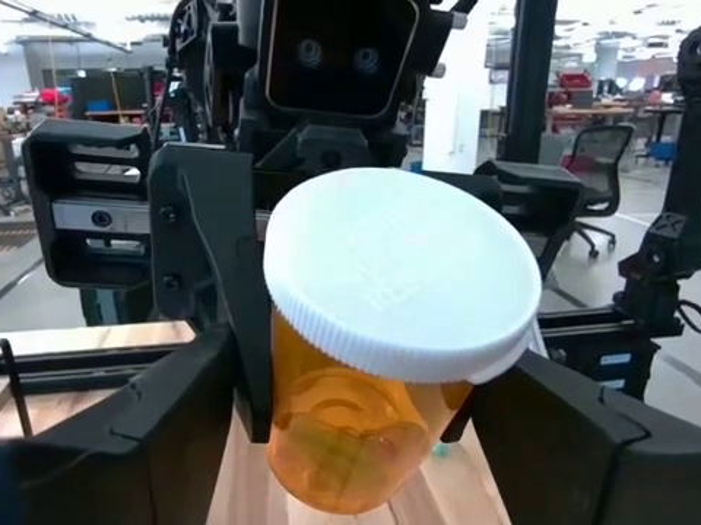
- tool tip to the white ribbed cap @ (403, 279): 4.5 cm
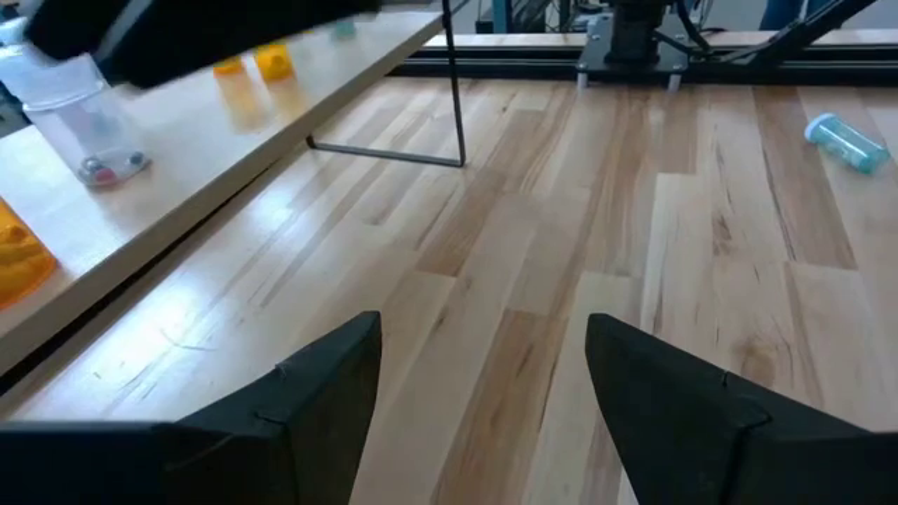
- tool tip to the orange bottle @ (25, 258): 18.2 cm
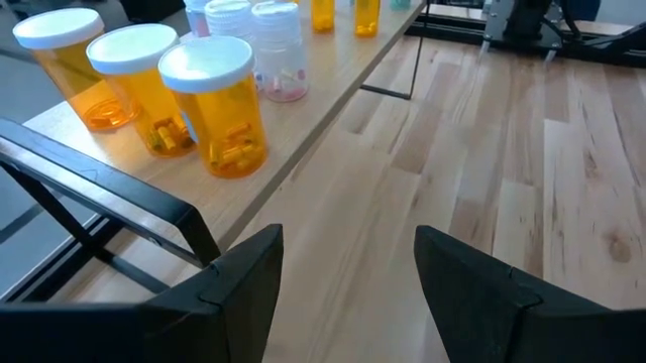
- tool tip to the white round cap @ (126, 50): 14.8 cm
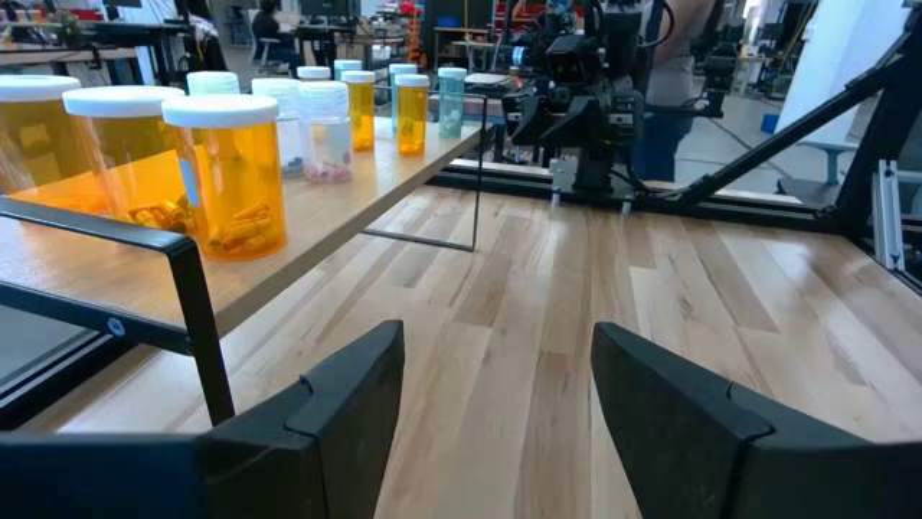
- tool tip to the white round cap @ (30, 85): 25.0 cm
